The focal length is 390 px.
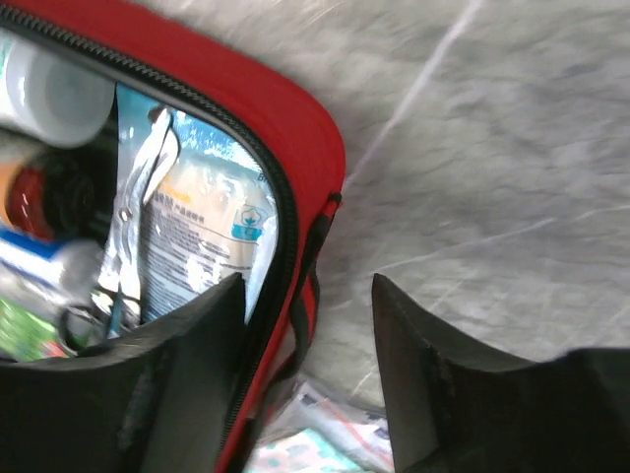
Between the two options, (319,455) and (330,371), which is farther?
(319,455)

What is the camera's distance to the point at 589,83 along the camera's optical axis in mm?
148

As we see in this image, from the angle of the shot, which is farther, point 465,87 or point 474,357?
point 465,87

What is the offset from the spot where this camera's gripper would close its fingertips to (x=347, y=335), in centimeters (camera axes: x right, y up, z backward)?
(2.0, -3.9, -7.2)

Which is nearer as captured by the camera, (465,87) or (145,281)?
(465,87)

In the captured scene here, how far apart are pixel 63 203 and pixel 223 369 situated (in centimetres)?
13.2

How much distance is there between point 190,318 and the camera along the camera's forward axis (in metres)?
0.097

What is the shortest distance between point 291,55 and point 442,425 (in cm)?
15.3

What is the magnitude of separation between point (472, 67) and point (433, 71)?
0.015m

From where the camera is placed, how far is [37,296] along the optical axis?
0.689ft

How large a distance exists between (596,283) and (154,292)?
0.215 metres

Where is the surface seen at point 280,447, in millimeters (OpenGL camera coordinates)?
(-30, -151, -272)

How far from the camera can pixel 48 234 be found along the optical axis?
0.189 meters

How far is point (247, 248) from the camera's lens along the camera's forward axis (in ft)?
0.590

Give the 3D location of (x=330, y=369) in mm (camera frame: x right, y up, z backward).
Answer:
(5, -82, -235)

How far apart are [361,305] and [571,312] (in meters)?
0.103

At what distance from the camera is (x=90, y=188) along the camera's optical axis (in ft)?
0.633

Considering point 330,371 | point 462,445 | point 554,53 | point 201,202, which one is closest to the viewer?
point 462,445

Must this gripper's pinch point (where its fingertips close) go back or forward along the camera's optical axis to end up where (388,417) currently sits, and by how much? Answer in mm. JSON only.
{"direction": "back", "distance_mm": 33}

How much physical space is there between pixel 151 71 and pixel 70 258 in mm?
125

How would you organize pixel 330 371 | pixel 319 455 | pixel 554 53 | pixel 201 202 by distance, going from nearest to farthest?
pixel 554 53 < pixel 201 202 < pixel 330 371 < pixel 319 455

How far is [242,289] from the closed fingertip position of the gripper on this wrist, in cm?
2.5

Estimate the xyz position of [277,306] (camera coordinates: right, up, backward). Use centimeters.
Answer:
(-1.5, -2.5, -13.1)

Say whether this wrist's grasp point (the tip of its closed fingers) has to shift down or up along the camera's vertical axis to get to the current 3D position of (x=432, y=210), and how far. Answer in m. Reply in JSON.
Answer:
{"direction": "up", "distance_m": 0.030}

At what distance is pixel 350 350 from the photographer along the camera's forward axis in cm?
22.6

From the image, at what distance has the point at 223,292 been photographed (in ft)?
0.397

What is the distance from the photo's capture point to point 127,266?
7.72 inches
